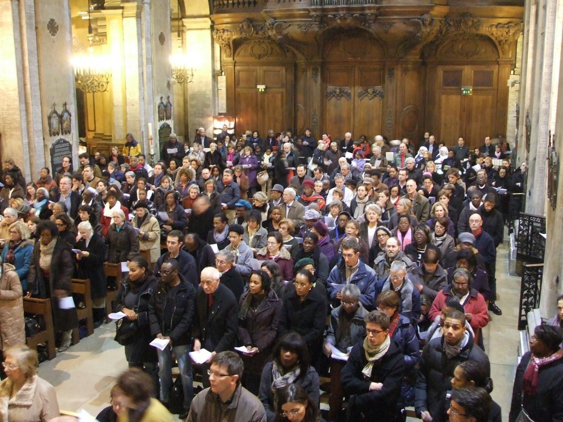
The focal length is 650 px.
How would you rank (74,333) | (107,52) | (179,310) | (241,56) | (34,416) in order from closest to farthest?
(34,416) → (179,310) → (74,333) → (107,52) → (241,56)

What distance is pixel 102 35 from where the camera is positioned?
19250 millimetres

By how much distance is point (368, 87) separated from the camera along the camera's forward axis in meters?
21.2

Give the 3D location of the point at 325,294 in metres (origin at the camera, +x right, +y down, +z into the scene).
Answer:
(0.46, 0.88, 6.82)

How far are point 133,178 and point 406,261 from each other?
704cm

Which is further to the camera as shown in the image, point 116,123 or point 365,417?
point 116,123

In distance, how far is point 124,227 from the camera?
9094 mm

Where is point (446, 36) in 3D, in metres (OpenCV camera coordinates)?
(5.15, -5.44, 20.28)

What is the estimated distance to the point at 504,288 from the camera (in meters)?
10.9

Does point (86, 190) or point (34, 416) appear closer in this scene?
point (34, 416)

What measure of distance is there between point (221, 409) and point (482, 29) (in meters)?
17.7

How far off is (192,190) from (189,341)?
4.27 metres

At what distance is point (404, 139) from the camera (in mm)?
19000

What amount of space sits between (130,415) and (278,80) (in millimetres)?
18797

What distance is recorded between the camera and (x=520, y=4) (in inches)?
757

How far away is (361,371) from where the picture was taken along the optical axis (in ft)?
17.8

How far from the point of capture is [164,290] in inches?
263

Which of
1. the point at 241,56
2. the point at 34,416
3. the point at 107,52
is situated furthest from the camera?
the point at 241,56

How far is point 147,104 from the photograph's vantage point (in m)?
18.3

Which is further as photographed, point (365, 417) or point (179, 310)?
point (179, 310)

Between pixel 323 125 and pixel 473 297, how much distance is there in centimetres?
1566

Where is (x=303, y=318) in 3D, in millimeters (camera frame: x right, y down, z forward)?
(212, 1047, 6316)

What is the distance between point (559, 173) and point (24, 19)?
11.3 m
